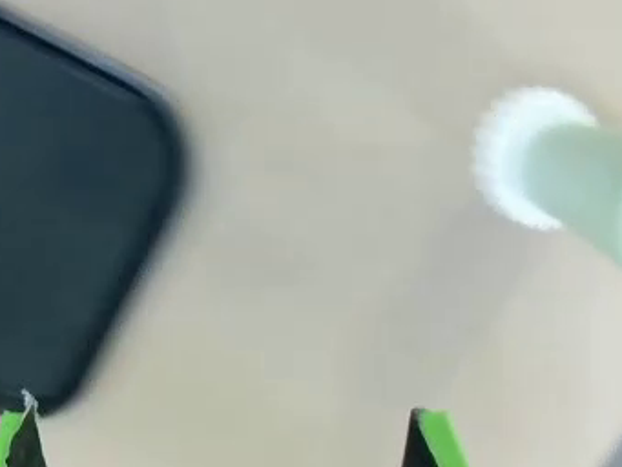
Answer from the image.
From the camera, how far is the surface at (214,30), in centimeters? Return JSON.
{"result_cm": 40.6}
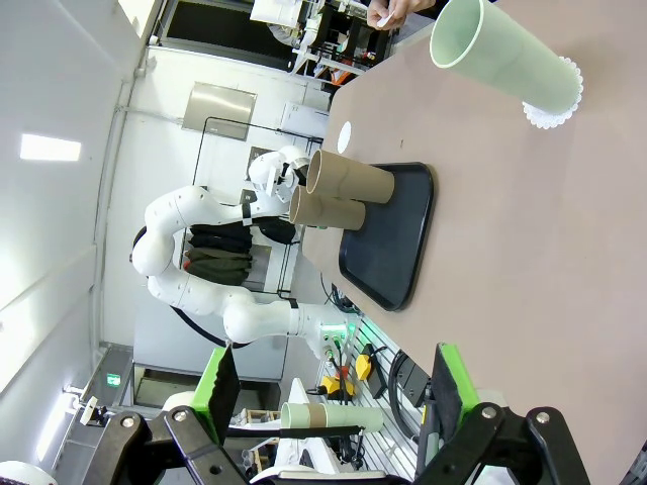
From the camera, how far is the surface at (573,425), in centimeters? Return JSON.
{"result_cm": 27.2}
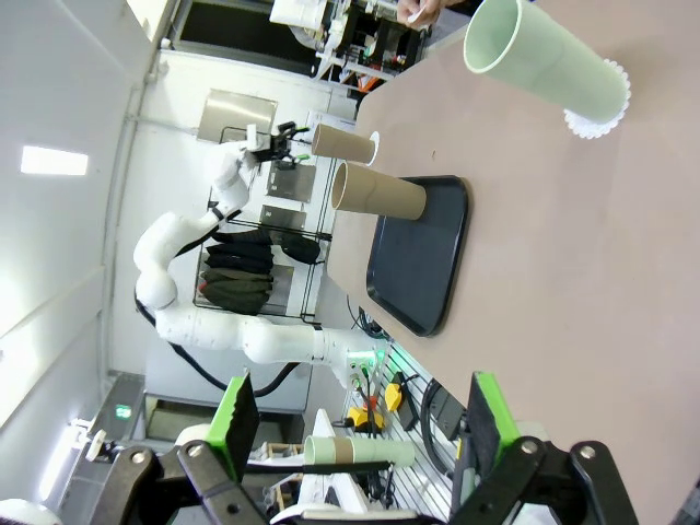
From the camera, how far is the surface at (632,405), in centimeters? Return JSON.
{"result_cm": 27.5}
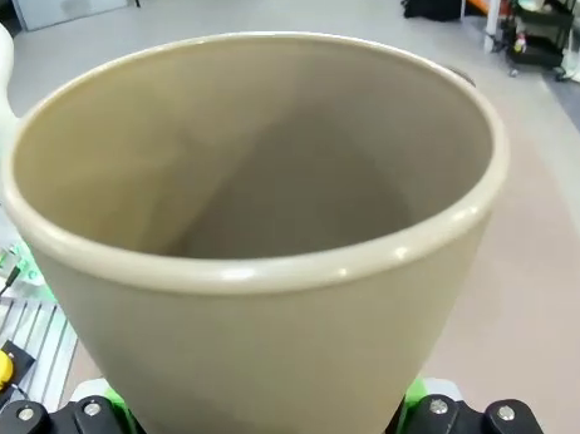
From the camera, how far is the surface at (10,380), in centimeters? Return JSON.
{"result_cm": 53.6}
